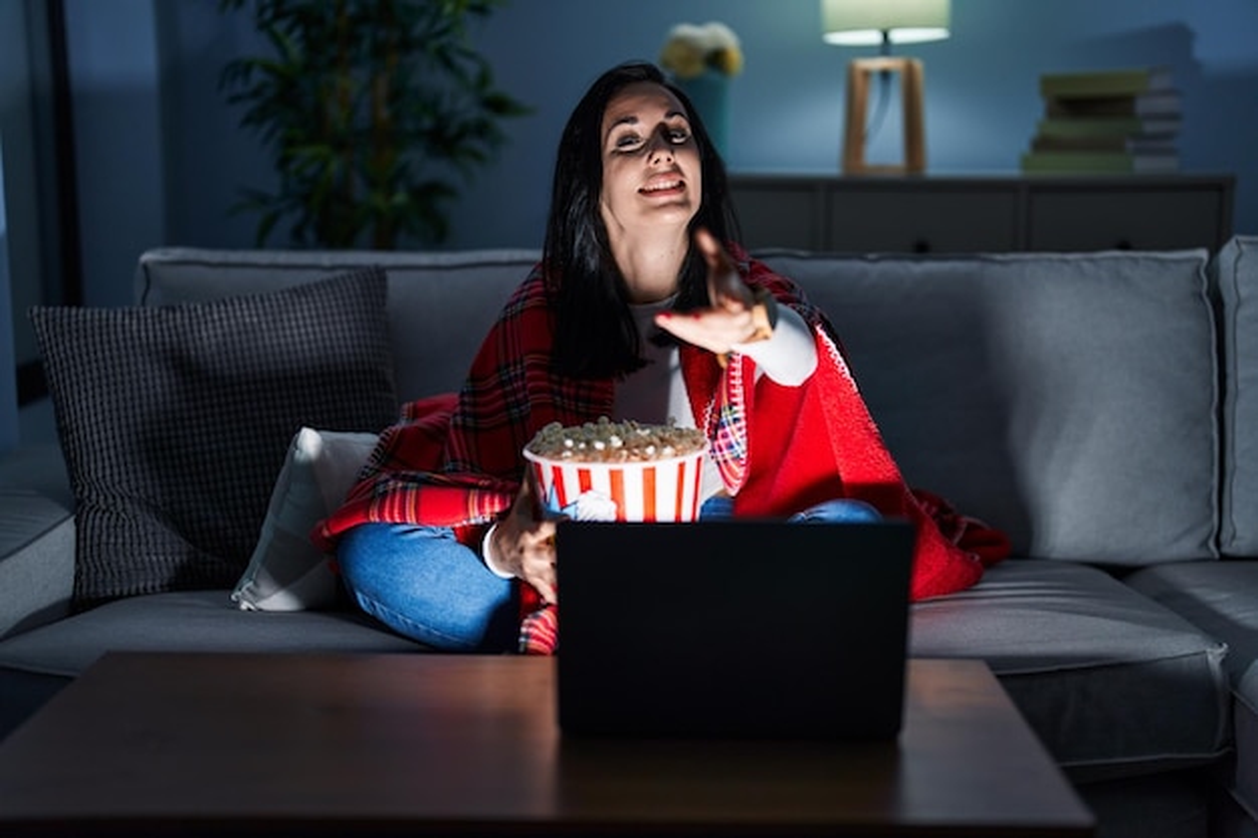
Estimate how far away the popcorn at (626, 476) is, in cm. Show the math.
Opposite edges: (523, 452), (708, 457)
Actual span ≈ 16.3 cm
Span in pixels = √((708 - 523)² + (457 - 452)²) = 185 px
Focal length ≈ 1560 px
Depth = focal length × actual span / span in pixels = 1560 × 16.3 / 185 = 137.4 cm
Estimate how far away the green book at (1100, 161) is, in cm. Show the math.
Opposite edges: (1021, 161), (1179, 161)
Actual span ≈ 38.9 cm
Span in pixels = 1179 - 1021 = 158 px
Depth = focal length × actual span / span in pixels = 1560 × 38.9 / 158 = 384.1 cm
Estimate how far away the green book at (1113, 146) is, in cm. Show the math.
Opposite edges: (1030, 145), (1177, 145)
Actual span ≈ 36.2 cm
Span in pixels = 1177 - 1030 = 147 px
Depth = focal length × actual span / span in pixels = 1560 × 36.2 / 147 = 384.2 cm
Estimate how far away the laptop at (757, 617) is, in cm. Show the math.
Opposite edges: (558, 629), (909, 629)
Actual span ≈ 26.9 cm
Span in pixels = 909 - 558 = 351 px
Depth = focal length × actual span / span in pixels = 1560 × 26.9 / 351 = 119.6 cm
